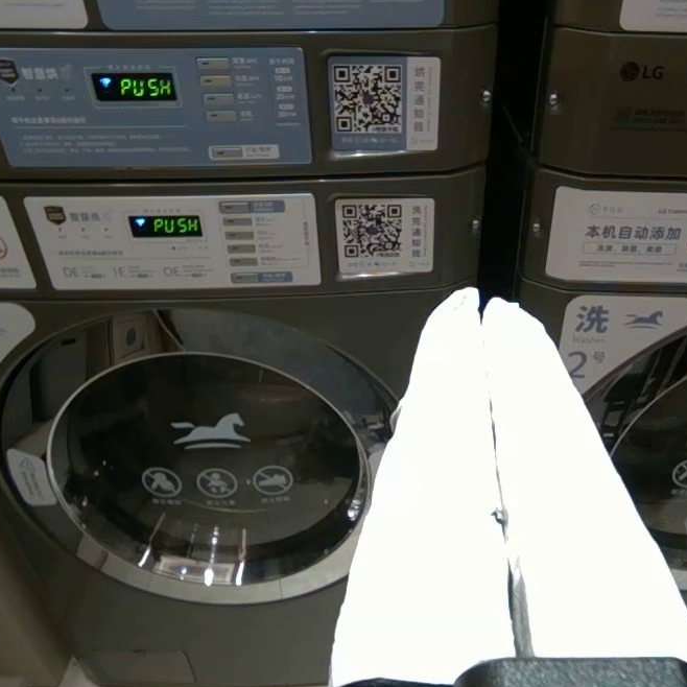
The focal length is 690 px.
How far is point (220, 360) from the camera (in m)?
0.813
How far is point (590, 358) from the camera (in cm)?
81.7
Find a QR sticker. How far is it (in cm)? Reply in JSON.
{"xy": [382, 224], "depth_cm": 70.5}
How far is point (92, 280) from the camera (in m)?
0.718
